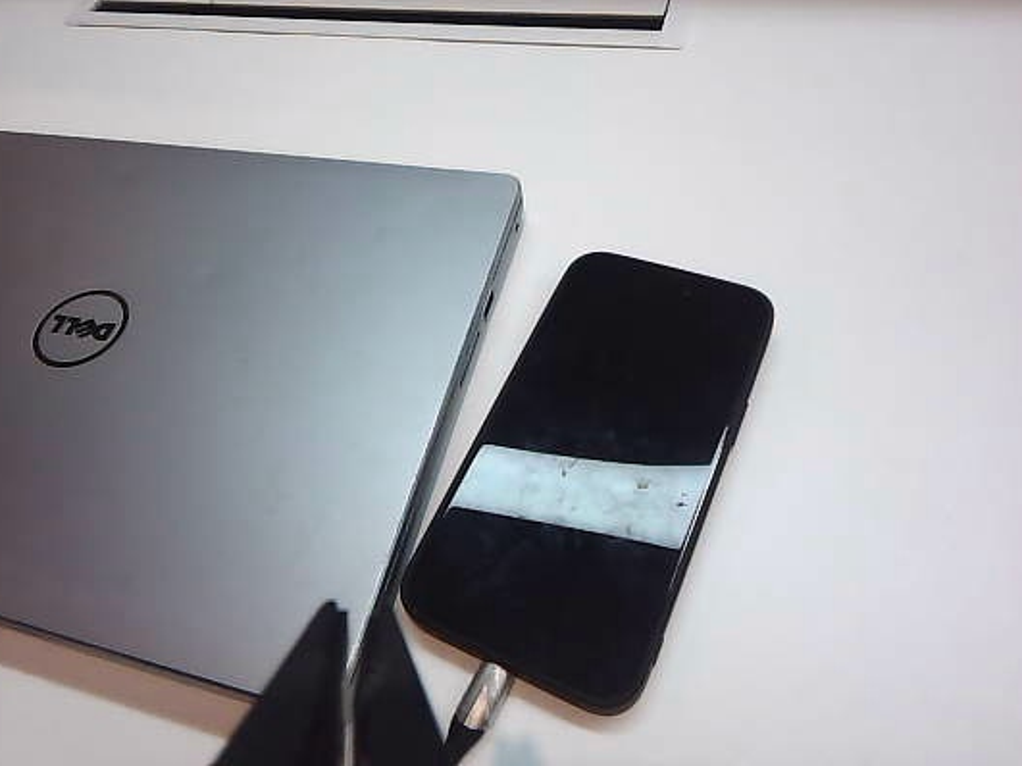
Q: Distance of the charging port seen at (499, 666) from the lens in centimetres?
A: Depth: 26.6 centimeters.
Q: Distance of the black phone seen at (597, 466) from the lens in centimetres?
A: Depth: 29.6 centimeters.
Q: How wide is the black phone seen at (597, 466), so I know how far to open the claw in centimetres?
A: About 8.0 centimeters across.
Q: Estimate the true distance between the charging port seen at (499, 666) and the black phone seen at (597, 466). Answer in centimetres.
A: Straight line: 7.2 centimeters.
